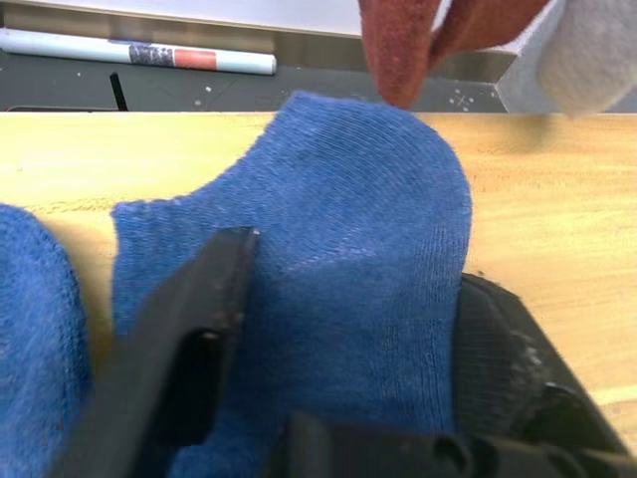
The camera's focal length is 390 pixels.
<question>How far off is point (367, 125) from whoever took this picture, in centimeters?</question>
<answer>9.8</answer>
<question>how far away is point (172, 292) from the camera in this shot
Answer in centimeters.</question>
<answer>6.9</answer>
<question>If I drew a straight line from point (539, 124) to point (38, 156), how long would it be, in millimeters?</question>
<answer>164</answer>
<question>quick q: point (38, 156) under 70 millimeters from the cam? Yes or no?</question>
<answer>no</answer>
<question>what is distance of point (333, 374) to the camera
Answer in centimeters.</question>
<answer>9.2</answer>
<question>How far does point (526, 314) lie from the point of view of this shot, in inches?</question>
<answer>3.0</answer>
